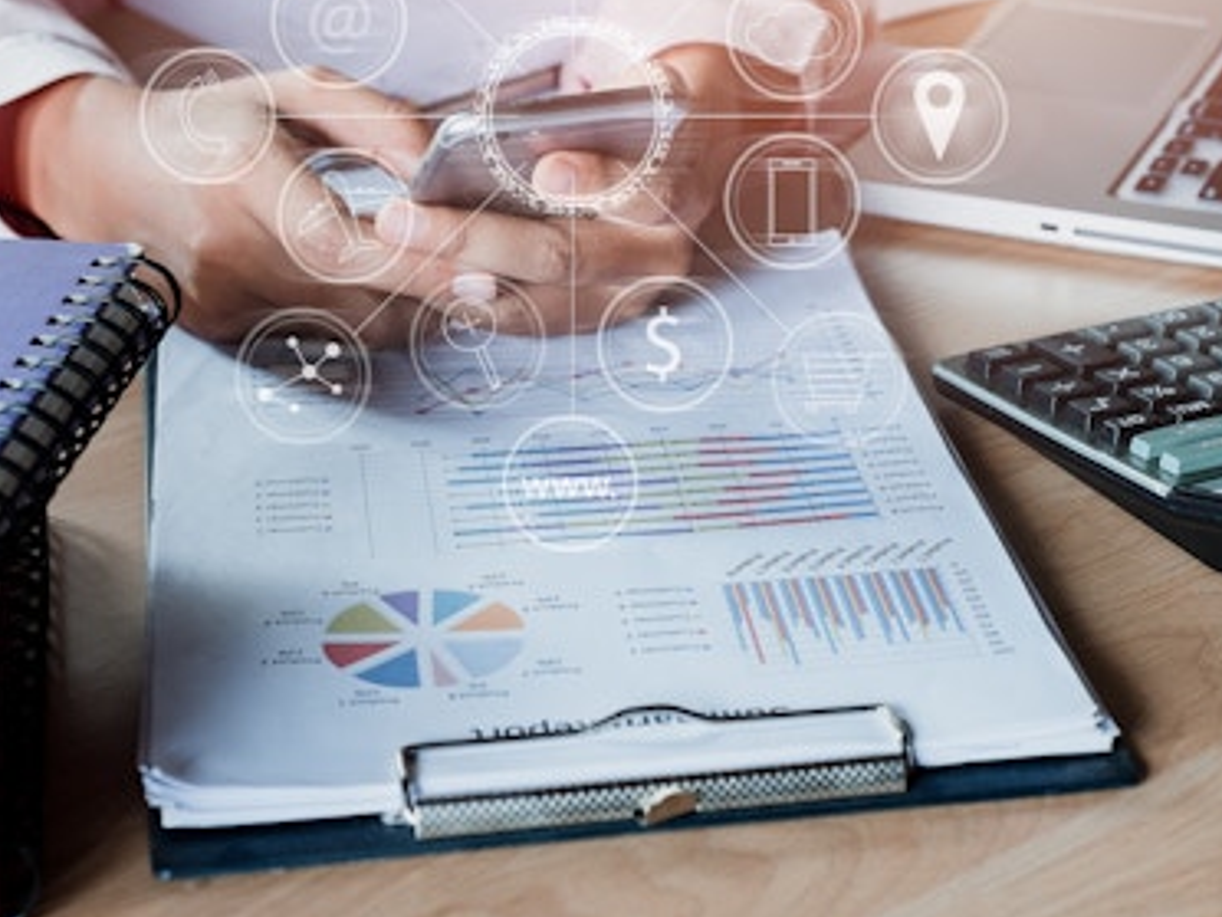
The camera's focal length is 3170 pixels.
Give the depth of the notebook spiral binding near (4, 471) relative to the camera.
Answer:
714 millimeters
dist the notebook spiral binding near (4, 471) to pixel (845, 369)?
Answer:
286 millimeters
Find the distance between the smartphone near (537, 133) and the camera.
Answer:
915 millimeters
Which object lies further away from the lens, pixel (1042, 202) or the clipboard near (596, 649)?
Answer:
pixel (1042, 202)
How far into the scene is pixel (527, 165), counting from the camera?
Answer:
921 millimeters
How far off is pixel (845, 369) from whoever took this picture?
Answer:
925 millimeters
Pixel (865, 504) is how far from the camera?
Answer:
844 millimeters
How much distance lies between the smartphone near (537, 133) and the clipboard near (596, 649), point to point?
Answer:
197 millimeters
